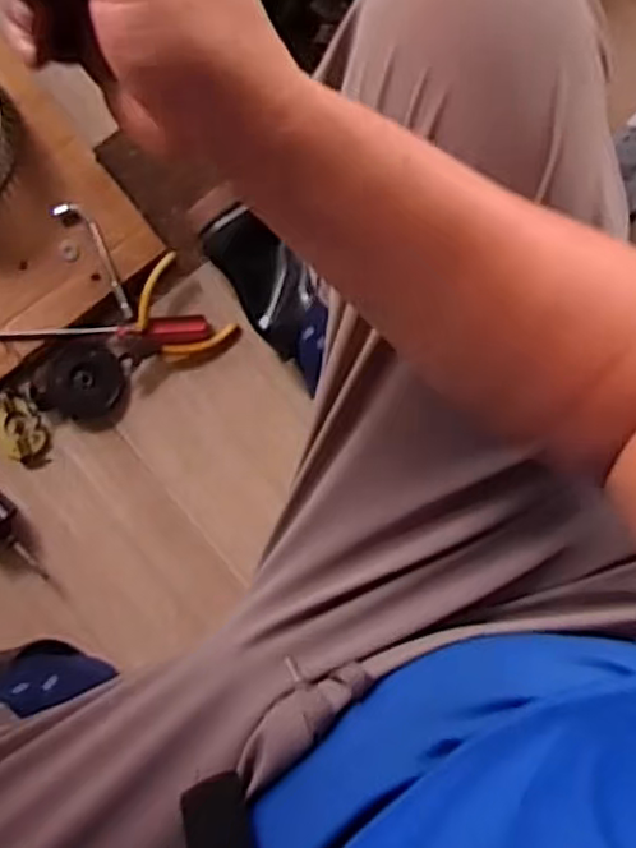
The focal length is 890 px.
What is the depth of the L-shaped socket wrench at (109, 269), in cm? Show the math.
Edges: (56, 205), (134, 319)
Physical span across the view: about 12.7 cm
Span in the image = sqrt((134 - 56)^2 + (319 - 205)^2) = 138 px
Distance from the camera = focal length * physical span / span in the image = 890 * 12.7 / 138 = 81.9 cm
